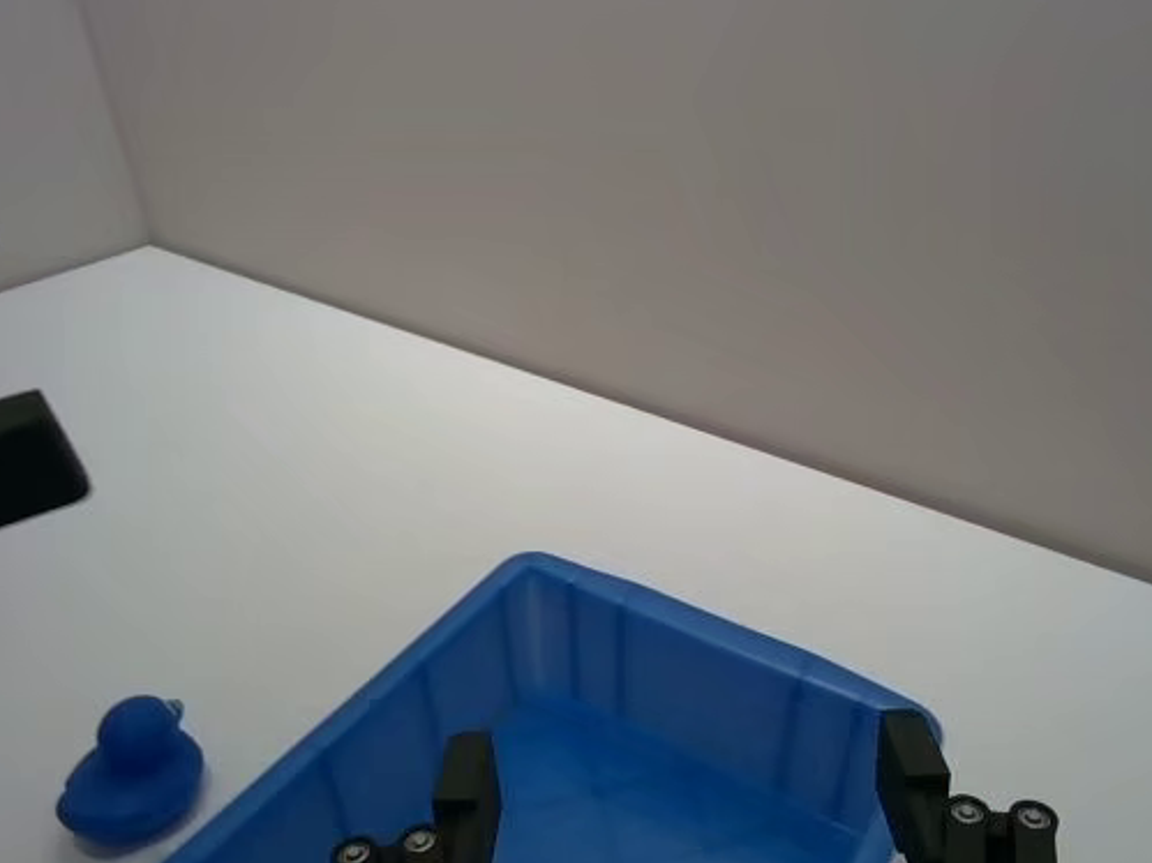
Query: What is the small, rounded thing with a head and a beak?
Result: A rubber duck
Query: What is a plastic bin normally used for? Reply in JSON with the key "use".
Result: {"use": "storing or carrying things"}
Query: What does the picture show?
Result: A robot gripper's two black fingers are over a blue plastic bin on a white surface, with a small blue rubber duck beside the bin and part of a black object at the left edge.
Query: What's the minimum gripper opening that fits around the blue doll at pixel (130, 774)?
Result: Maybe 0.043 metres.
